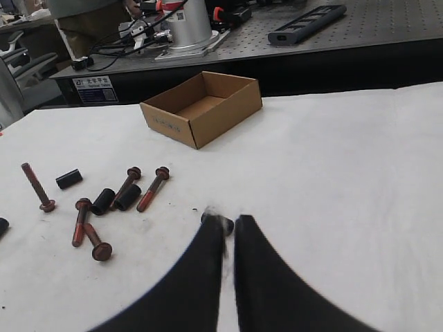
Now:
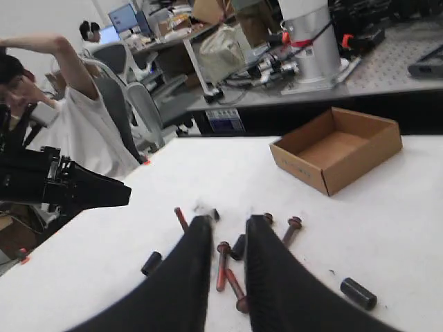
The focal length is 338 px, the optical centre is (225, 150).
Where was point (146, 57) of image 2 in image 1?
[9, 36]
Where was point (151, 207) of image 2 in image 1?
[0, 179]
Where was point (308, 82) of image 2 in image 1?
[180, 48]
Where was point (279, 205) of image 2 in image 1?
[149, 161]
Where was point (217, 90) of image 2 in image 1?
[86, 57]
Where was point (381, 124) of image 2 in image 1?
[243, 81]
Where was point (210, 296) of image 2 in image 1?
[64, 252]
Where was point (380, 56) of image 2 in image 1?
[246, 30]
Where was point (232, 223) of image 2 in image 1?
[97, 182]
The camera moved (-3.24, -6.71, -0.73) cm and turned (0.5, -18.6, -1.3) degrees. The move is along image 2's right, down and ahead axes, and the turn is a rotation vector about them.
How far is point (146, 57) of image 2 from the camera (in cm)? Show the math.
Same point in image 1: (9, 36)
Lens distortion: small
Without the rotation = (9, 36) rotated by (-0.5, 18.6, 1.3) degrees = (143, 51)
Shift in y = 51 − 57 = -6 px, too small to triangulate
Depth ≈ 382.9 cm
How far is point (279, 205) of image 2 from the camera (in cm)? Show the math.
Same point in image 1: (149, 161)
Lens distortion: small
Without the rotation = (149, 161) rotated by (-0.5, 18.6, 1.3) degrees = (260, 163)
Shift in y = 163 − 205 = -42 px
Pixels from centre = 163 − 150 = 13 px
Depth = (focal length × move down − pixels from centre × move ahead) ÷ shift = (338 × (-6.71) − 13 × (-0.73)) ÷ (-42) = (-2267.98 − (-9.49)) ÷ (-42) = -2258.49 ÷ (-42) = 53.8 cm
